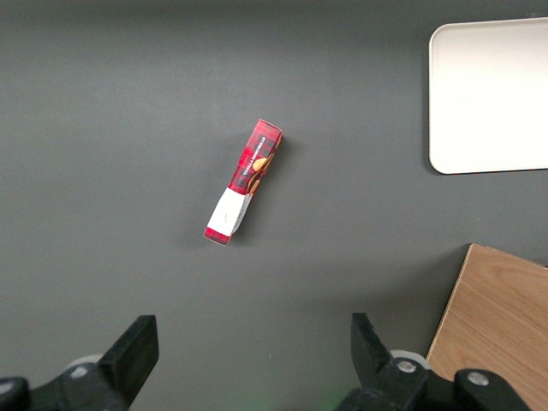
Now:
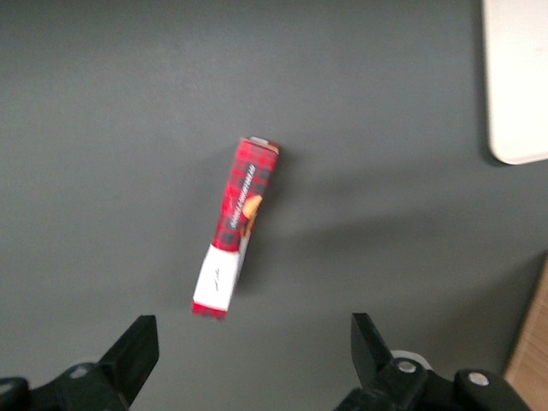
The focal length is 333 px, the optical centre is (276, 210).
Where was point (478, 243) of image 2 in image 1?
[418, 230]
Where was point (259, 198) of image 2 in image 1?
[265, 159]
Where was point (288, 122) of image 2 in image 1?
[291, 121]
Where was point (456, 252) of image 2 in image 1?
[401, 234]
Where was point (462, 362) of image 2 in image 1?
[400, 326]
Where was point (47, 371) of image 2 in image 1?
[77, 285]
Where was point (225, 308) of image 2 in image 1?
[229, 235]
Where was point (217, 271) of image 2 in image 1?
[228, 205]
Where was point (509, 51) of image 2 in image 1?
[444, 97]
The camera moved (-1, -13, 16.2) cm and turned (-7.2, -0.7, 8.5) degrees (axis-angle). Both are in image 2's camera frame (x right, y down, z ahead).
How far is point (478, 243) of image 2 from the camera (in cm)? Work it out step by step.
Match in image 1: (418, 230)
Lens distortion: small
Corrected for the turn = (418, 230) rotated by (7.2, 0.7, -8.5) degrees = (422, 166)
Disparity in y = 166 - 243 = -77 px
Pixels from centre = 166 - 210 = -44 px
Depth = (focal length × move down - pixels from centre × move ahead) / disparity = (333 × (-13) - (-44) × 16.2) / (-77) = (-4329 - (-712.8)) / (-77) = -3616.2 / (-77) = 47.0 cm
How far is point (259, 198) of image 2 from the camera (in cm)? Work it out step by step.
Match in image 1: (265, 159)
Lens distortion: small
Corrected for the turn = (265, 159) rotated by (7.2, 0.7, -8.5) degrees = (258, 117)
Disparity in y = 117 - 198 = -81 px
Pixels from centre = 117 - 210 = -93 px
Depth = (focal length × move down - pixels from centre × move ahead) / disparity = (333 × (-13) - (-93) × 16.2) / (-81) = (-4329 - (-1506.6)) / (-81) = -2822.4 / (-81) = 34.8 cm
